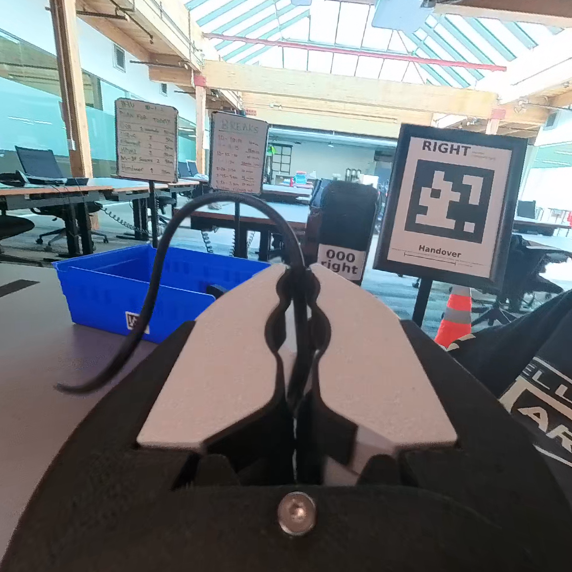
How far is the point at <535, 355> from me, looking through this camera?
27.9 cm.
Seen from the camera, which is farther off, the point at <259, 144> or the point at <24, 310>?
Looks like the point at <259, 144>.
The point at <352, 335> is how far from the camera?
Somewhere near 8.8 cm.
